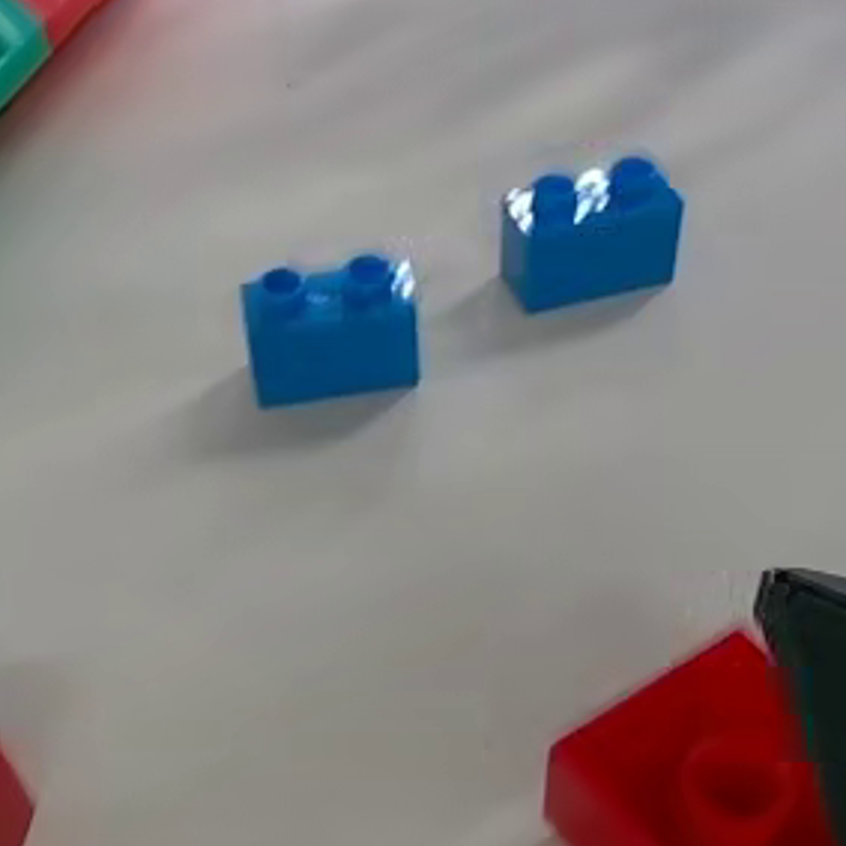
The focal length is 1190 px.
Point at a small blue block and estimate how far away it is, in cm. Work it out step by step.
Position in the image: (590, 237)
Edge pixels: (580, 176), (605, 293)
Size in the image = √((605 - 580)² + (293 - 176)²) = 120 px
Actual size ≈ 2.3 cm
Distance from the camera = focal length × actual size / size in the image = 1190 × 2.3 / 120 = 22.8 cm
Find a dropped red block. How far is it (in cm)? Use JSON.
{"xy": [683, 793], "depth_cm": 13.6}
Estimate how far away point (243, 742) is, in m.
0.173
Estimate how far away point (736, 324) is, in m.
0.220
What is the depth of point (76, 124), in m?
0.312
